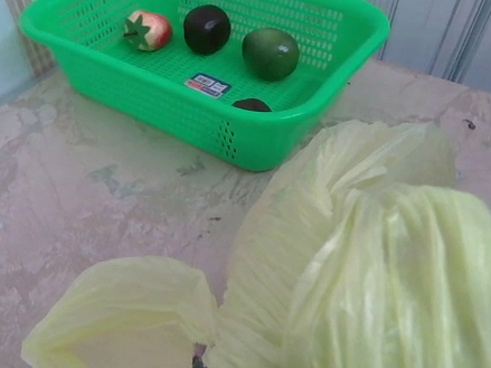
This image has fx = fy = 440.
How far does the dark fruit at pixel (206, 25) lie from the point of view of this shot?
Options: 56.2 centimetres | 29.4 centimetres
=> 56.2 centimetres
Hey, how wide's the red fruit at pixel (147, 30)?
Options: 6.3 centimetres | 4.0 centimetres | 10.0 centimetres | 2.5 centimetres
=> 6.3 centimetres
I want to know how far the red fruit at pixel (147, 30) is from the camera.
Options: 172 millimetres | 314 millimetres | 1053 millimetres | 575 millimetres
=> 575 millimetres
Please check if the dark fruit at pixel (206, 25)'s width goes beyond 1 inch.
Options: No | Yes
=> Yes
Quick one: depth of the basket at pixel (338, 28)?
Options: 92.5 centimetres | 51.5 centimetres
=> 51.5 centimetres
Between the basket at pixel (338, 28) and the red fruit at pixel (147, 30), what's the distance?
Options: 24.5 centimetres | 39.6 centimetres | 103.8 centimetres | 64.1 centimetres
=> 24.5 centimetres
